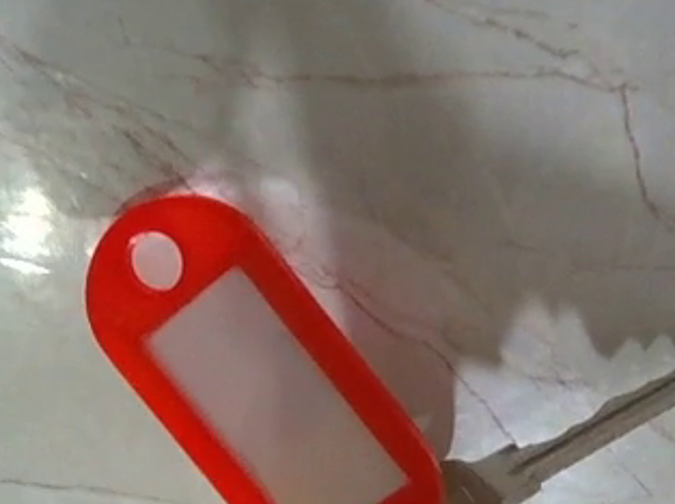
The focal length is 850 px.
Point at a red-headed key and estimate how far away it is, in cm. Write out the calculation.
Position in the image: (201, 315)
Opposite edges: (187, 452), (338, 329)
Apparent size = sqrt((338 - 187)^2 + (452 - 329)^2) = 195 px
True size: about 2.3 cm
Distance from the camera = focal length * true size / apparent size = 850 * 2.3 / 195 = 10.0 cm
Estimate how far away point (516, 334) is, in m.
0.10
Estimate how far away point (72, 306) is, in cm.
9.8
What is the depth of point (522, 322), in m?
0.10
